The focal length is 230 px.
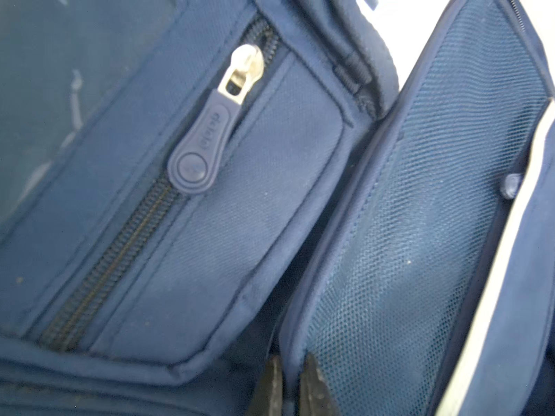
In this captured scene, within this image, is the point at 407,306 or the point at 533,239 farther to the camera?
the point at 533,239

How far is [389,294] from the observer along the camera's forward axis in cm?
10.4

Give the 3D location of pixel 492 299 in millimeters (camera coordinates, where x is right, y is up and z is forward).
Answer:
(111, -44, 114)

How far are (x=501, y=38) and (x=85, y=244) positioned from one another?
236 mm

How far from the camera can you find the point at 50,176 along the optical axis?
0.072 meters

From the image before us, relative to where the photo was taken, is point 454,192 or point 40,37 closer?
point 40,37

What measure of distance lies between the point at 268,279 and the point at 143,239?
0.157 ft

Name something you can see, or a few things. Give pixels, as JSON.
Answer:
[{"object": "mesh pocket", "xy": [404, 233]}]

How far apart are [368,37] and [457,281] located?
0.117 m

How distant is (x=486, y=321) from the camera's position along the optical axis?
0.112 metres

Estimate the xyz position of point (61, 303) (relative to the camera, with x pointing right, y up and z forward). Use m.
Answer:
(-0.064, -0.027, 0.071)

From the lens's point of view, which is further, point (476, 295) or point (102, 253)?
point (476, 295)

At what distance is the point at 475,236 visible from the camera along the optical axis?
122 mm

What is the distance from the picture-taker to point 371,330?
10.1cm

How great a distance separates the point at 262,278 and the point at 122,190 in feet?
0.187

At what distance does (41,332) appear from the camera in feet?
0.231

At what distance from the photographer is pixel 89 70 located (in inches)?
3.02

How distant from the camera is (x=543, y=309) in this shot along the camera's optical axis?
0.438ft
